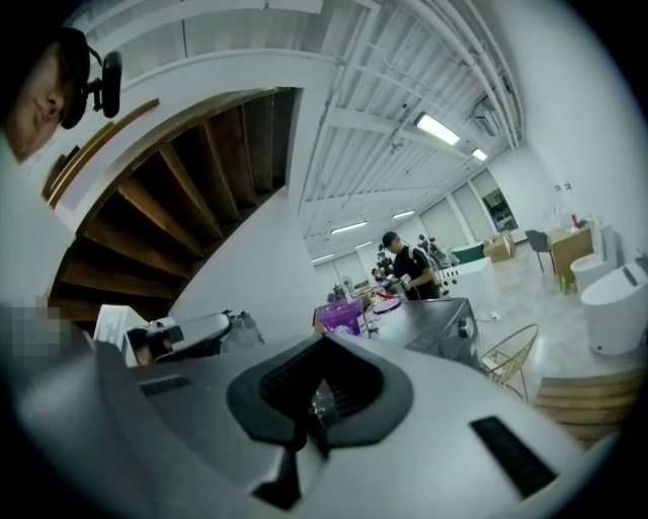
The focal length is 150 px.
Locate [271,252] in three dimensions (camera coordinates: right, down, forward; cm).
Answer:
(-58.2, -4.1, 167.2)

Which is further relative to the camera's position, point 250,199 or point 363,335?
point 250,199

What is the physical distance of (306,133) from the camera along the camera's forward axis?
1.152 metres

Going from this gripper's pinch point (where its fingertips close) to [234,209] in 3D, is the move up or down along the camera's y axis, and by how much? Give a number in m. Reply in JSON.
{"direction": "up", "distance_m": 0.529}

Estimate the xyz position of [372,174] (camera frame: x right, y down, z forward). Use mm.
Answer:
(897, -1502, 2539)

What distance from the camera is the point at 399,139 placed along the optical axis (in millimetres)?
1550

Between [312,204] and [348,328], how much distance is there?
8.690 ft

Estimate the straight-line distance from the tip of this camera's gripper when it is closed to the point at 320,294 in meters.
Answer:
1.695

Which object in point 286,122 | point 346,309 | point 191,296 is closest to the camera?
point 346,309

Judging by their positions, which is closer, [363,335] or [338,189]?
[363,335]

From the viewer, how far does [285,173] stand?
1789mm

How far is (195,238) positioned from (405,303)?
1.793 meters

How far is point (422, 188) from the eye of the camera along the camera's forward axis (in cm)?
363.3

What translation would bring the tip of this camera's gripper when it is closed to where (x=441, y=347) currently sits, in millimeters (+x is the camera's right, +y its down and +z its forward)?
(321, 187, 202)

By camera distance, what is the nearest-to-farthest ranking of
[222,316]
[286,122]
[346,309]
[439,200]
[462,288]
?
[222,316] < [346,309] < [286,122] < [462,288] < [439,200]

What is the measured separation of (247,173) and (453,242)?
18.792ft

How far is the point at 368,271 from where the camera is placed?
513.5cm

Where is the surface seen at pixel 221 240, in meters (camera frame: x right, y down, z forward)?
(-1.114, -0.173, 1.482)

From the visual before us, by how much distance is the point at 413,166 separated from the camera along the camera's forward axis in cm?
263.6

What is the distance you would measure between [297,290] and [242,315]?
0.681 m

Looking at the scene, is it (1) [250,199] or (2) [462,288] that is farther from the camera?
(2) [462,288]

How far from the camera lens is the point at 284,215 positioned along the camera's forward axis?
185.3 centimetres

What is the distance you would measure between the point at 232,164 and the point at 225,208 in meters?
0.440

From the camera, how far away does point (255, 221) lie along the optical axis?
66.65 inches

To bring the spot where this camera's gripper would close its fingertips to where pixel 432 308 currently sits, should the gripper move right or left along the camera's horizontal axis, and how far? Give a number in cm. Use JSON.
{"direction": "right", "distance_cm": 42.7}

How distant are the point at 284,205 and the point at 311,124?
103.0cm

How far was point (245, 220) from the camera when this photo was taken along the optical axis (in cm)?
163.7
